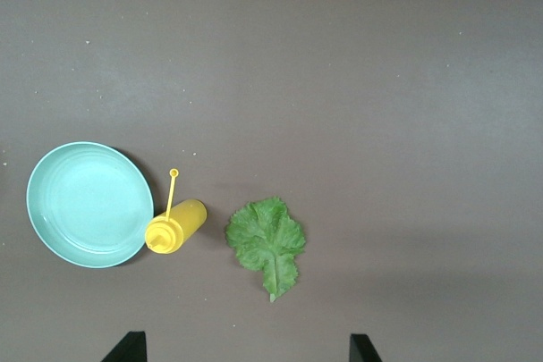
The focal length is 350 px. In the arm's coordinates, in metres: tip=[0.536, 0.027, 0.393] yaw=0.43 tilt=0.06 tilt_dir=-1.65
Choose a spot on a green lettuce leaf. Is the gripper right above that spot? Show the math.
Green lettuce leaf: at (267, 239)
Where the gripper would land: (272, 213)
Offset right in the picture ≈ -0.009 m
Offset up in the picture ≈ -0.042 m
Picture right, in the arm's axes = (cos(yaw), sin(yaw)) = (cos(0.43), sin(0.43)) = (0.909, 0.417)
Picture up, in the arm's axes = (-sin(yaw), cos(yaw)) = (-0.417, 0.909)
Move = offset right × picture right + offset up × picture up = -0.009 × (0.909, 0.417) + (-0.042) × (-0.417, 0.909) = (0.009, -0.042) m
New position = tip + move = (0.536, 0.027) + (0.009, -0.042) = (0.545, -0.015) m
Length of the move = √(0.009² + (-0.042)²) = 0.043 m
Lined up (within 0.02 m)? 0.043 ≥ 0.02, so no
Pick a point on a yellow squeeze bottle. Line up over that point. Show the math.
Yellow squeeze bottle: at (171, 228)
Where the gripper would land: (272, 213)
Offset right in the picture ≈ -0.115 m
Offset up in the picture ≈ 0.006 m (measured in the arm's xy plane; from this camera angle, the point appears below the landing spot)
Picture right, in the arm's axes = (cos(yaw), sin(yaw)) = (cos(0.43), sin(0.43)) = (0.909, 0.417)
Picture up, in the arm's axes = (-sin(yaw), cos(yaw)) = (-0.417, 0.909)
Move = offset right × picture right + offset up × picture up = -0.115 × (0.909, 0.417) + 0.006 × (-0.417, 0.909) = (-0.107, -0.043) m
New position = tip + move = (0.536, 0.027) + (-0.107, -0.043) = (0.429, -0.016) m
Length of the move = √((-0.107)² + (-0.043)²) = 0.115 m
Lined up before moving (within 0.02 m)? 0.115 ≥ 0.02, so no
